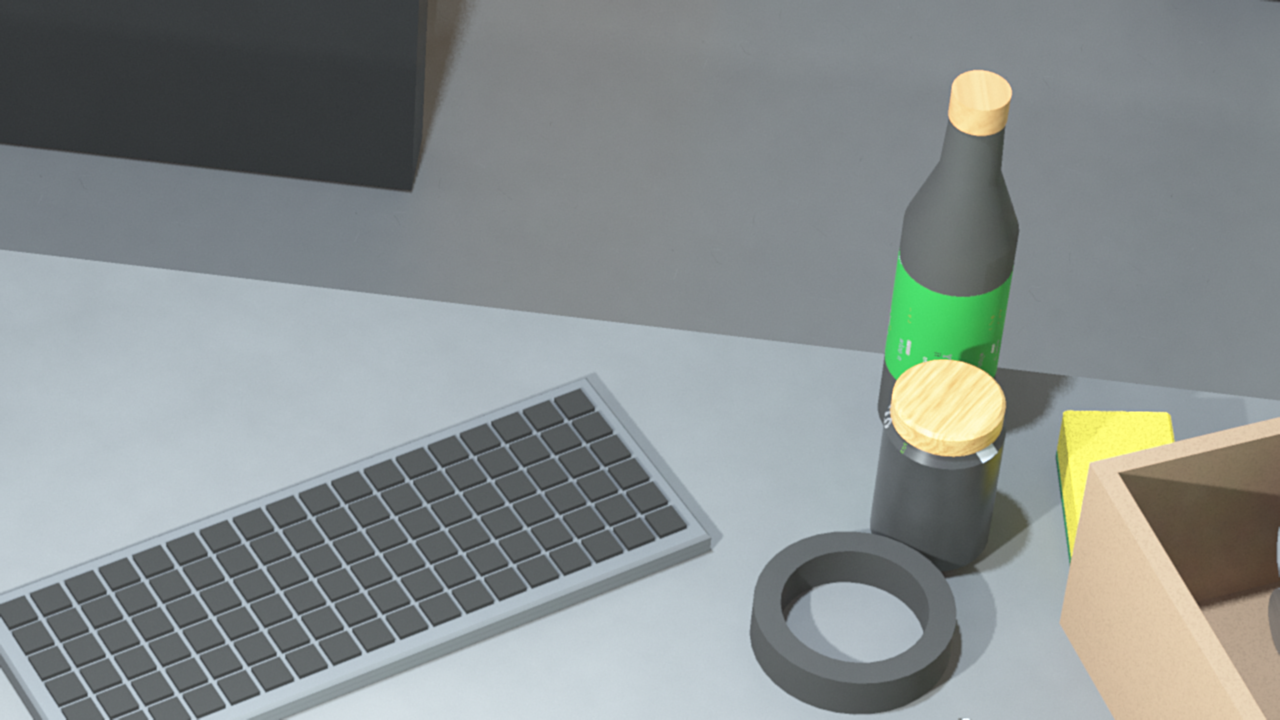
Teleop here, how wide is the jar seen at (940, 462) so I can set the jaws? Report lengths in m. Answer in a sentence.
The real width of the jar seen at (940, 462) is roughly 0.06 m.
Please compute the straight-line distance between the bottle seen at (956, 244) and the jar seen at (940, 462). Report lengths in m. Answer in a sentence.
The Euclidean distance from the bottle seen at (956, 244) to the jar seen at (940, 462) measures 0.11 m.
